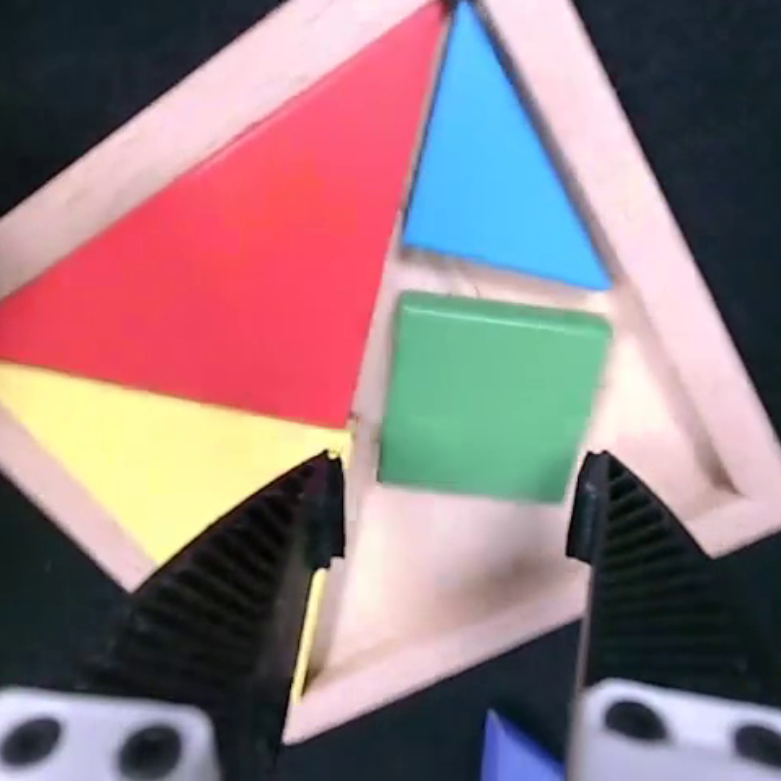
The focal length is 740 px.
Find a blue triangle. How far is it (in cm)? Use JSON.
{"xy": [498, 179], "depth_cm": 12.5}
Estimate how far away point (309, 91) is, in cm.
11.8
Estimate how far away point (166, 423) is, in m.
0.14
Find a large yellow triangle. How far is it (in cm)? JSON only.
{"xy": [150, 458], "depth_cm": 14.5}
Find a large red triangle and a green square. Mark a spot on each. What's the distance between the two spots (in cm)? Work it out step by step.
Large red triangle: pixel (222, 293), depth: about 13.2 cm
Green square: pixel (492, 392), depth: about 13.8 cm
Difference across the image: about 5.2 cm
Depth difference = 13.8 - 13.2 = 0.6 cm
Distance = sqrt(difference across the image^2 + depth difference^2) = sqrt(5.2^2 + 0.6^2) = 5.2 cm
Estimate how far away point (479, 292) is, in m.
0.14
